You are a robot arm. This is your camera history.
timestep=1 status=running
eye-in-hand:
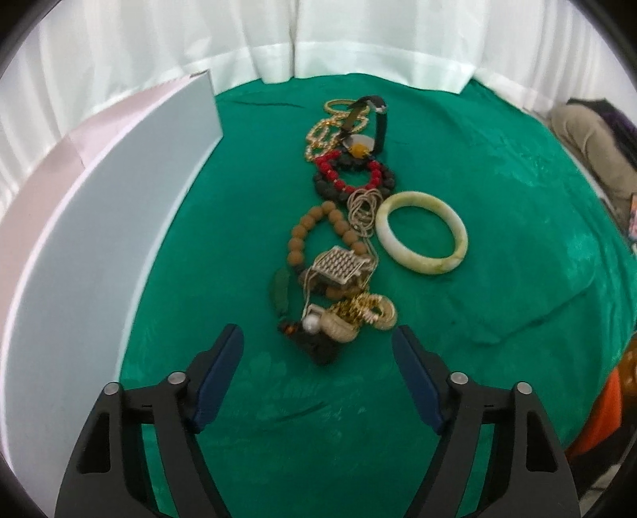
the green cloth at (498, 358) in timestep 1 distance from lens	12.1 centimetres
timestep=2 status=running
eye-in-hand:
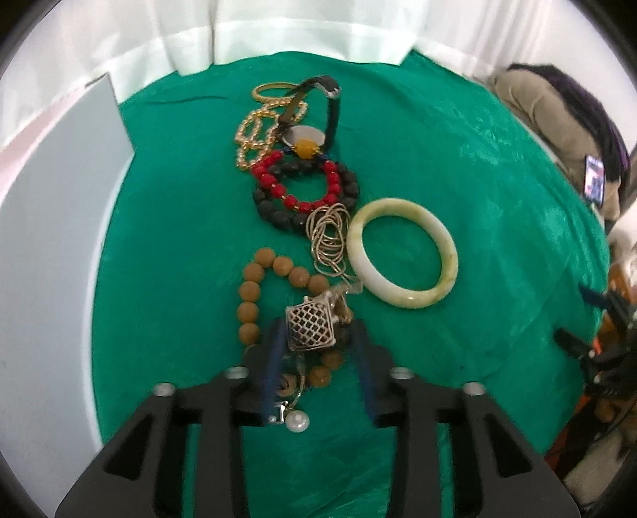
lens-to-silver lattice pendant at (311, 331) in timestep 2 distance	11.7 centimetres
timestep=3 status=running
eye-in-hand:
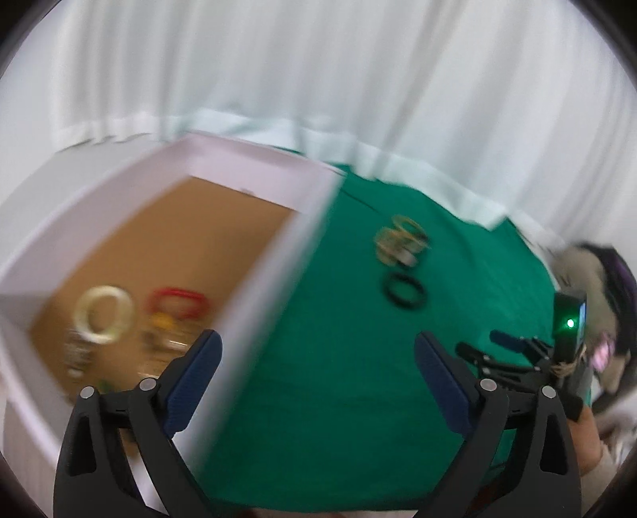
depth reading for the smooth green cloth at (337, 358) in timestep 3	26.1 centimetres
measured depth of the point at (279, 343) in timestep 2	9.0 centimetres
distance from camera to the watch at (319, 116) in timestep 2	22.5 centimetres
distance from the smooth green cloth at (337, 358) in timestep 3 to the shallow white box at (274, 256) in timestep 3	13.7 centimetres
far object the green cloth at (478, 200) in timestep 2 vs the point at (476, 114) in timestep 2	The point at (476, 114) in timestep 2
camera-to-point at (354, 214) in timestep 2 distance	16.3 centimetres
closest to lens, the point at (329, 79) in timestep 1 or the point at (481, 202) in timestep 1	The point at (481, 202) in timestep 1
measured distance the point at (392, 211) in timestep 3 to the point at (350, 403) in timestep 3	41.7 centimetres
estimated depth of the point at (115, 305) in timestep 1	12.1 centimetres
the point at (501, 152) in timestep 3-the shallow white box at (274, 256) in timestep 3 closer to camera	The shallow white box at (274, 256) in timestep 3
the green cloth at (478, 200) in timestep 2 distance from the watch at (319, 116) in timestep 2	18.1 centimetres
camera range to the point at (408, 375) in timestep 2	7.0 centimetres
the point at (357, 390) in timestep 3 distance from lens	23.6 centimetres
